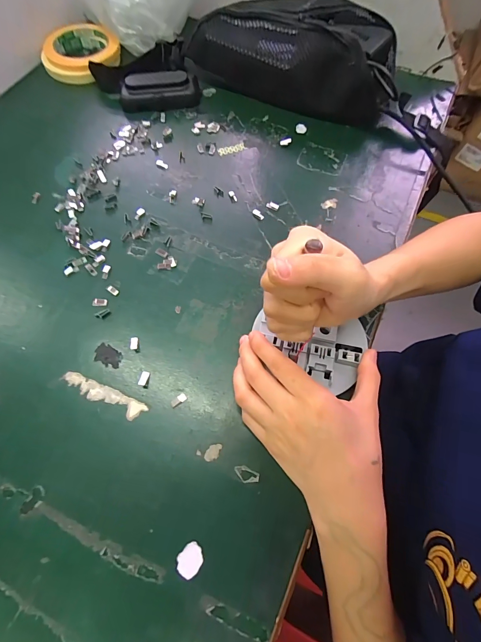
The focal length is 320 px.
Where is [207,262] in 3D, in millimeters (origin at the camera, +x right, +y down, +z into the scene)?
(-35, -62, 337)

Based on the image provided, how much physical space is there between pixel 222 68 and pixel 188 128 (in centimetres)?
9.3

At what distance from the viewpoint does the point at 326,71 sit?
1.243 ft

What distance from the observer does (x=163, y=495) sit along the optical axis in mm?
247

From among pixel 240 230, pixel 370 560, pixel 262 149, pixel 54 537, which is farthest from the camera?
pixel 262 149

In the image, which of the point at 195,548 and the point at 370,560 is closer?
the point at 370,560

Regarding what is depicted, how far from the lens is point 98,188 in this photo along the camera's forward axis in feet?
1.240

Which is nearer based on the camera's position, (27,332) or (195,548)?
(195,548)

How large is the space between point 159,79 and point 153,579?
54.0 centimetres

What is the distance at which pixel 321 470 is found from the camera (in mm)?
219

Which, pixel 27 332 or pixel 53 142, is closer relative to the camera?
pixel 27 332

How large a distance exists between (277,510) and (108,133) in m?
0.472

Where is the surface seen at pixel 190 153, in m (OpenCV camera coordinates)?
(-0.064, -0.212, 0.404)

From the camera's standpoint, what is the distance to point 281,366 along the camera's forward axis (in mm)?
246

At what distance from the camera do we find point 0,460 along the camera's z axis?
256 mm

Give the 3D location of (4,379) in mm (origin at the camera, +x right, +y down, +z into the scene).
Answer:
(-214, 53, 284)

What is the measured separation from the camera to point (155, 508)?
0.243 metres

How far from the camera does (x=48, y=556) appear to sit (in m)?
0.229

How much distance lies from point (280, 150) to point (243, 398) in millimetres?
326

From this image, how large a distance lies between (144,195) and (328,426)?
0.321 m

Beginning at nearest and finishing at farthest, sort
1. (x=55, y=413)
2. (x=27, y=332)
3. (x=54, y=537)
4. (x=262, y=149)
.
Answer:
(x=54, y=537)
(x=55, y=413)
(x=27, y=332)
(x=262, y=149)

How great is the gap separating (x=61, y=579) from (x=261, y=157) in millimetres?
458

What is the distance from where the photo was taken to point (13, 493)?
9.68 inches
